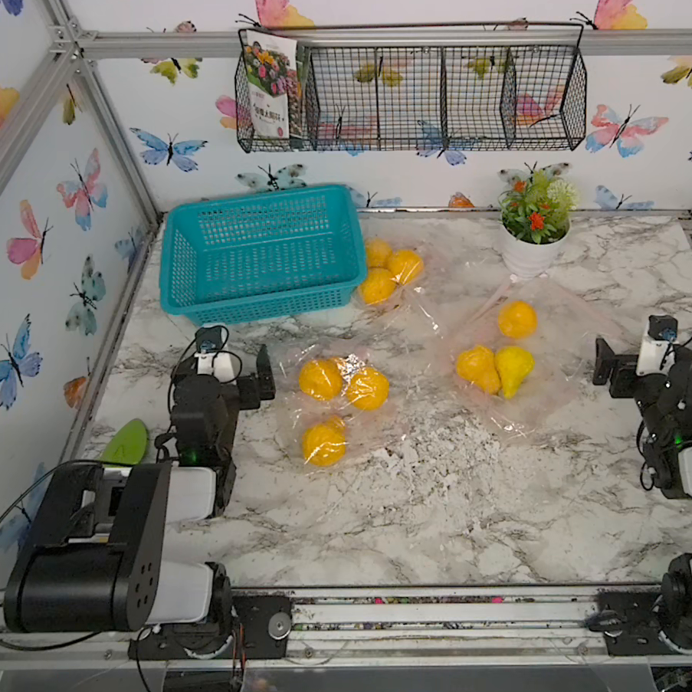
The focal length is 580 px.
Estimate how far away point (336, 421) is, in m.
0.903
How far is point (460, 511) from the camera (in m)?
0.851
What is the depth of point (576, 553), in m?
0.815
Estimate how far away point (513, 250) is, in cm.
106.6
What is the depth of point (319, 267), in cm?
114.1
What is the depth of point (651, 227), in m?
1.216
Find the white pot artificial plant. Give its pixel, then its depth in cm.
(536, 219), 101.4 cm
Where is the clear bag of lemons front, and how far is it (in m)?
(336, 400), 0.904 m
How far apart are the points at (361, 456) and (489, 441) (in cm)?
20.4
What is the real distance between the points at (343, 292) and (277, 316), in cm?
13.7
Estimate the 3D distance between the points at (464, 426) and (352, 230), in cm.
40.9
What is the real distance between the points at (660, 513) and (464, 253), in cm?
56.6
